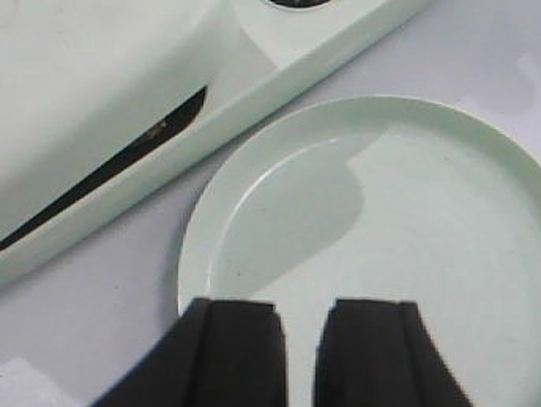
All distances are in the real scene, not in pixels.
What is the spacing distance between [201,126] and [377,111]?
0.10 meters

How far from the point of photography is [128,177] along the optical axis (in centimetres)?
33.7

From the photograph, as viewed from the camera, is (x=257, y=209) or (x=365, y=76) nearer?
(x=257, y=209)

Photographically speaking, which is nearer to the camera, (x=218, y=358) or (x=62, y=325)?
(x=218, y=358)

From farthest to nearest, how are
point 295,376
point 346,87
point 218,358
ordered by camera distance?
point 346,87
point 295,376
point 218,358

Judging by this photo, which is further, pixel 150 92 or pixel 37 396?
pixel 37 396

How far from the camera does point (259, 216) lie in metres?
0.38

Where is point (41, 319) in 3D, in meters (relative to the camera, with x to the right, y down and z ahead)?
(-0.108, 0.055, 0.374)

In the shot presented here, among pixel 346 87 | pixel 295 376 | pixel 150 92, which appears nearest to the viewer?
pixel 150 92

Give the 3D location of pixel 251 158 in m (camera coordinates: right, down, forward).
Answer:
(-0.009, -0.022, 0.379)

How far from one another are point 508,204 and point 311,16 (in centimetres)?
13.1

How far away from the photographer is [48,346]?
1.210ft

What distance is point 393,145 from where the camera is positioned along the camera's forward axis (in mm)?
388

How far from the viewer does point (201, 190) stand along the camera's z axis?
0.39m

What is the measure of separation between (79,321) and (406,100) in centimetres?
19.0

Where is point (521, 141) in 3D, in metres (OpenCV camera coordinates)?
(0.128, -0.032, 0.391)

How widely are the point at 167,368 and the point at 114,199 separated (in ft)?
0.85

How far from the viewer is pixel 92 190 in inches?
13.08

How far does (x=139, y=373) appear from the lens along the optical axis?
0.09 m

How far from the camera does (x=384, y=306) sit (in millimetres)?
113

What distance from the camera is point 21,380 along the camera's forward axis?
14.31 inches

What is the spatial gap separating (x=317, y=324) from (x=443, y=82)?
15.0cm

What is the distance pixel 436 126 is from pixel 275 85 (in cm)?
8.7
